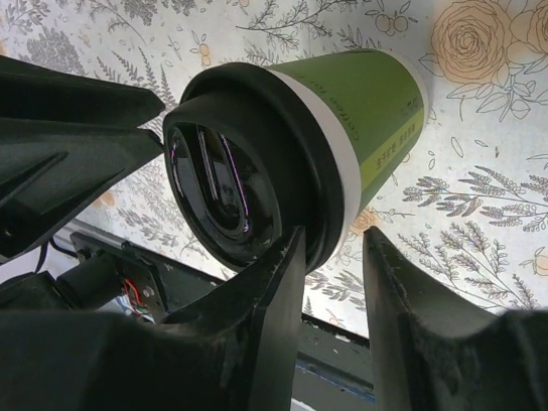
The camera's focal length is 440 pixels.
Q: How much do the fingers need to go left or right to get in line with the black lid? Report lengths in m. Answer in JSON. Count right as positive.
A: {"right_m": -0.028}
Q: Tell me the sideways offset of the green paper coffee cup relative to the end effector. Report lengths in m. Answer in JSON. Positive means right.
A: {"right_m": -0.013}
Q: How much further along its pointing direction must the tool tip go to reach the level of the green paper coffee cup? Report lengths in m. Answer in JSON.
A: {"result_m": 0.022}
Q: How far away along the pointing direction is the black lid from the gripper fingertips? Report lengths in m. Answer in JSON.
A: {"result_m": 0.016}
